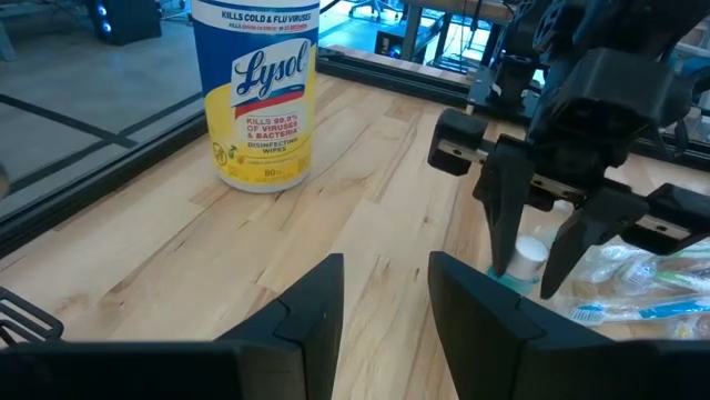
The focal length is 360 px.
Can you see whether the spot at (277, 281) or the spot at (108, 205) is farther from the camera? Answer in JSON. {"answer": "spot at (108, 205)"}
Which one is more in the foreground, the spot at (589, 169) or the spot at (74, 43)? Answer in JSON. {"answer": "spot at (589, 169)"}
How far is the spot at (615, 122) from where the picture was taken in cm? A rough figure will do. Answer in JSON. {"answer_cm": 21}
For the spot at (298, 323) and the spot at (561, 199), which is farther from the camera? Answer in JSON. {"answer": "spot at (561, 199)"}
